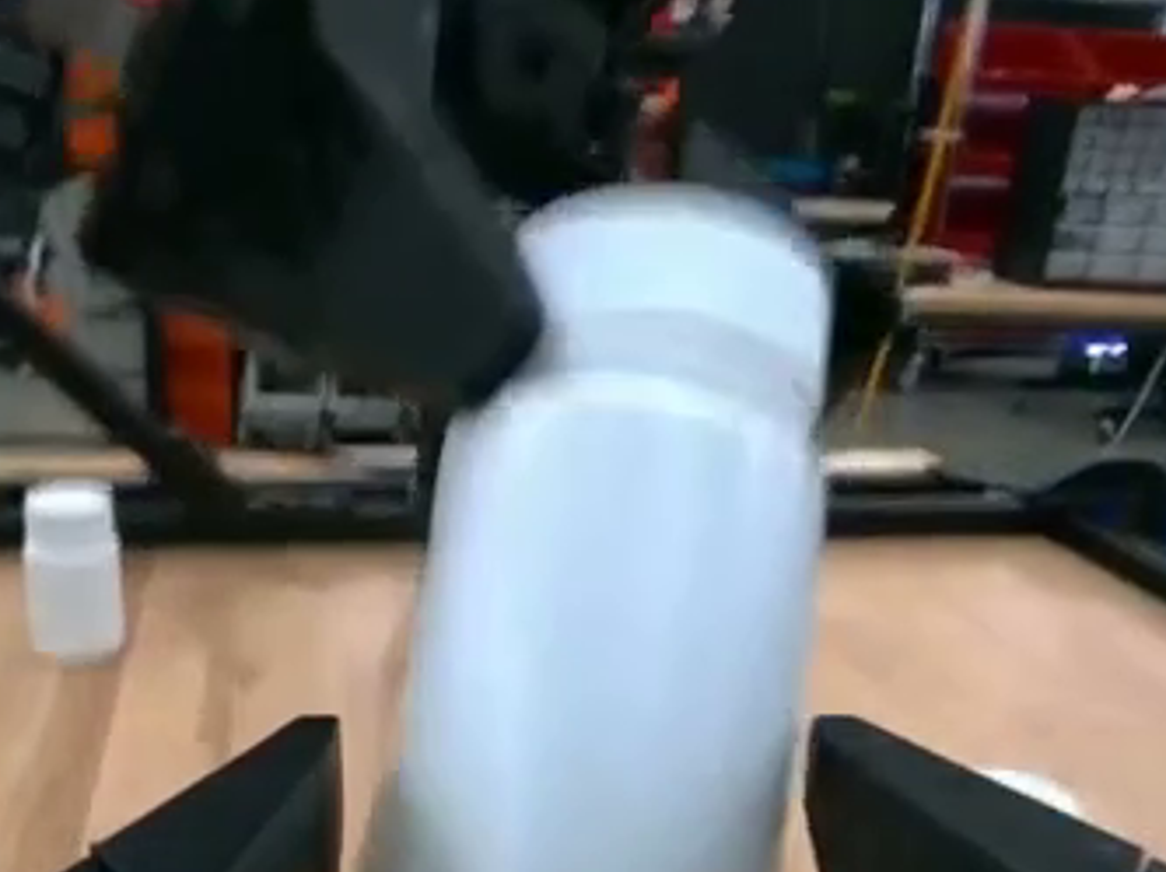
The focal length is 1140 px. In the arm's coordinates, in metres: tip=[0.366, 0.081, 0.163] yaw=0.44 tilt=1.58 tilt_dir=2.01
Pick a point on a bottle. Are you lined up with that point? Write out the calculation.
Bottle: at (604, 597)
Spot straight below the gripper: (570, 761)
Offset right in the picture ≈ 0.003 m
Offset up in the picture ≈ 0.001 m
Picture right, in the arm's axes = (cos(yaw), sin(yaw)) = (cos(0.44), sin(0.44)) = (0.905, 0.426)
Picture up, in the arm's axes = (-sin(yaw), cos(yaw)) = (-0.426, 0.905)
Move = offset right × picture right + offset up × picture up = 0.003 × (0.905, 0.426) + 0.001 × (-0.426, 0.905) = (0.002, 0.002) m
Target = tip + move = (0.366, 0.081) + (0.002, 0.002) = (0.368, 0.083) m
Length of the move = √(0.002² + 0.002²) = 0.003 m
Lined up (within 0.02 m)? 0.003 < 0.02, so yes
